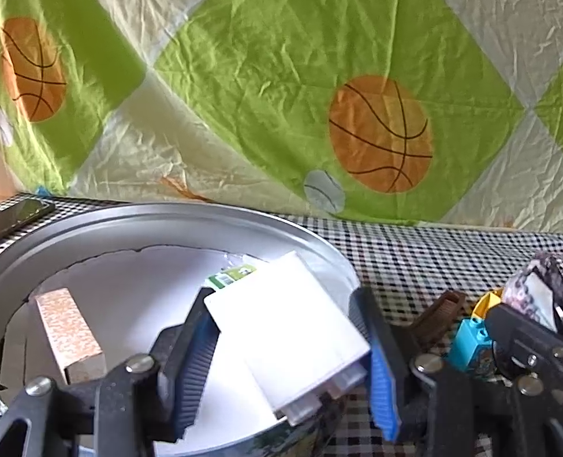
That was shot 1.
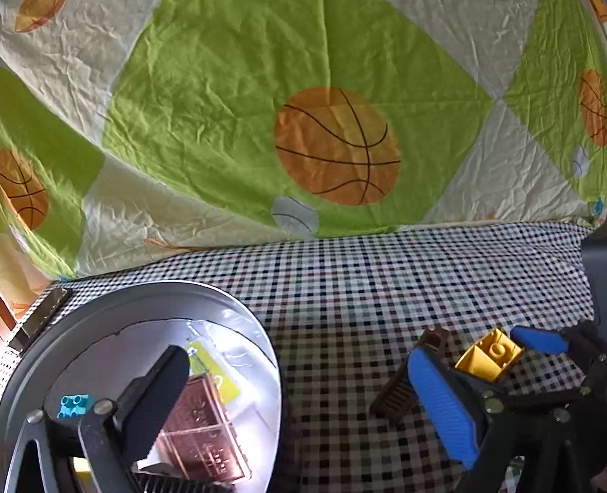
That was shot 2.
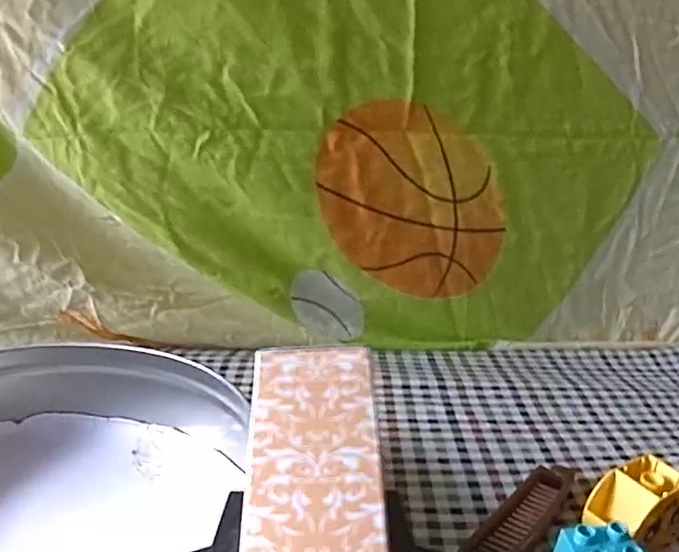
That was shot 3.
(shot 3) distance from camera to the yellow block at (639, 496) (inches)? 8.1 inches
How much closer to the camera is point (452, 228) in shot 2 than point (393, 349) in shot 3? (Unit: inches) 3.0 inches
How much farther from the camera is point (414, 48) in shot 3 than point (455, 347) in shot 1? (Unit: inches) 5.7 inches
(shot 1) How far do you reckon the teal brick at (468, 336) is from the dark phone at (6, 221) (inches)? 20.9 inches
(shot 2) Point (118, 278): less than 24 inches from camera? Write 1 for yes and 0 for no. 1
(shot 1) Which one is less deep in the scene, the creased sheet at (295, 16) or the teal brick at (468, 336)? the teal brick
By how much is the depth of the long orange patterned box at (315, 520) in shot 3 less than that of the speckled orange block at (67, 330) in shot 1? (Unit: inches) 3.4 inches
